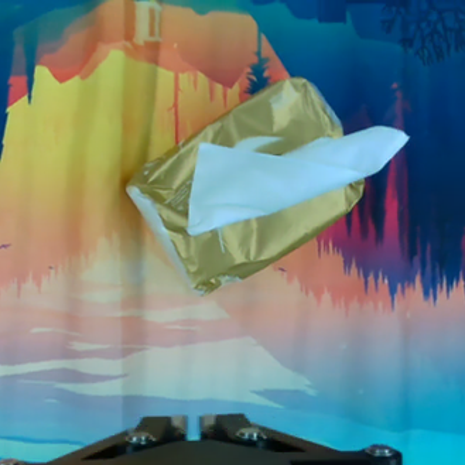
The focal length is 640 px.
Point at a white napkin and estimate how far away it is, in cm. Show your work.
Pixel: (248, 184)
Opposite edges: (190, 191), (401, 132)
Size in the image = √((401 - 190)² + (191 - 132)²) = 219 px
Actual size ≈ 12.3 cm
Depth = focal length × actual size / size in the image = 640 × 12.3 / 219 = 35.9 cm
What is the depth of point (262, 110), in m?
0.396
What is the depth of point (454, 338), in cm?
45.4
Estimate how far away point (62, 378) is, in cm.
43.6
